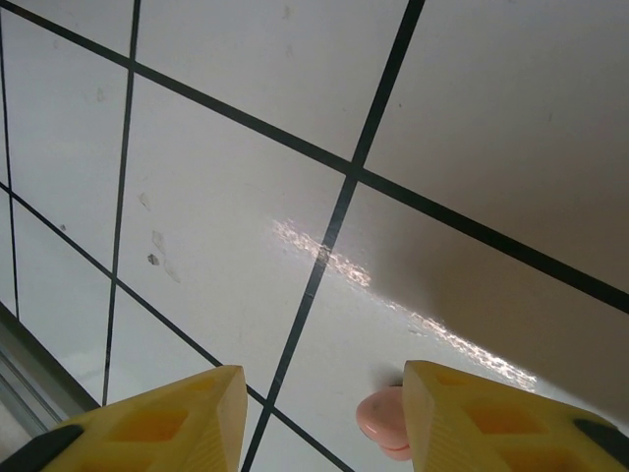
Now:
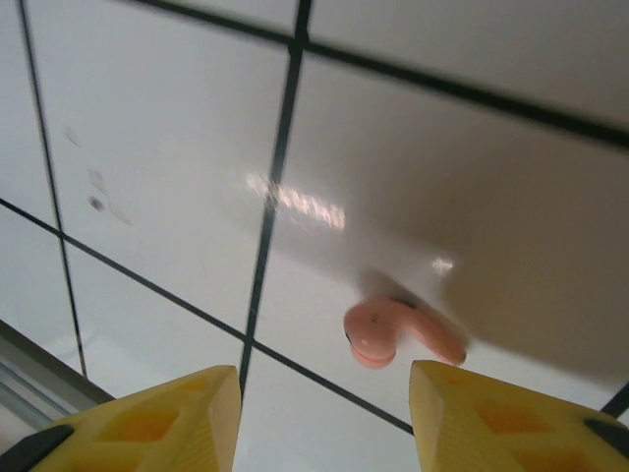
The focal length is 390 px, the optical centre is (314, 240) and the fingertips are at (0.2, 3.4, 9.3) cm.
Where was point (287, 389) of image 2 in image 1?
[296, 458]
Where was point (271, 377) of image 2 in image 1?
[284, 443]
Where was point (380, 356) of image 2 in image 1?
[392, 445]
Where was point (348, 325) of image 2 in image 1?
[362, 414]
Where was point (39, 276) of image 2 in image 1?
[84, 310]
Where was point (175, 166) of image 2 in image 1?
[231, 243]
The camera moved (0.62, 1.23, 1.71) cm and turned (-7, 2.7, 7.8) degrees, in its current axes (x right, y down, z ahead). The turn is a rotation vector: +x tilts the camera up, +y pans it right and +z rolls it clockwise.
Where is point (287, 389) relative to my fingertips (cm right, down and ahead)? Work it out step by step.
In image 1: (296, 458)
Lens distortion: small
Corrected for the turn = (296, 458) rotated by (7, -2.7, -7.8) degrees = (304, 401)
Shift in x = 304 - 287 = 17 px
Pixels from centre = 304 - 314 = -10 px
Depth = (focal length · move right - pixels from centre · move ahead) / shift = (390 · 0.62 - (-10) · 1.71) / 17 = (241.8 - (-17.1)) / 17 = 258.9 / 17 = 15.2 cm
Right of the camera = (x - centre x) · depth / focal length = (287 - 314) · 15.2 / 390 = -1.1 cm
Down from the camera = (y - centre y) · depth / focal length = (389 - 240) · 15.2 / 390 = 5.8 cm
From the fingertips = (right, down, depth) - fingertips = (-1.1, 5.8, 15.2) - (0.2, 3.4, 9.3) = (-1.3, 2.4, 5.9) cm
Between the fingers? no
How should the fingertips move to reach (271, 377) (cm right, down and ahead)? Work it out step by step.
In image 1: (284, 443)
Lens distortion: small
Corrected for the turn = (284, 443) rotated by (7, -2.7, -7.8) degrees = (291, 390)
Shift in x = 291 - 271 = 20 px
Pixels from centre = 291 - 314 = -23 px
Depth = (focal length · move right - pixels from centre · move ahead) / shift = (390 · 0.62 - (-23) · 1.71) / 20 = (241.8 - (-39.33)) / 20 = 281.13 / 20 = 14.1 cm
Right of the camera = (x - centre x) · depth / focal length = (271 - 314) · 14.1 / 390 = -1.6 cm
Down from the camera = (y - centre y) · depth / focal length = (377 - 240) · 14.1 / 390 = 5.0 cm
From the fingertips = (right, down, depth) - fingertips = (-1.6, 5.0, 14.1) - (0.2, 3.4, 9.3) = (-1.8, 1.6, 4.8) cm
Between the fingers? no
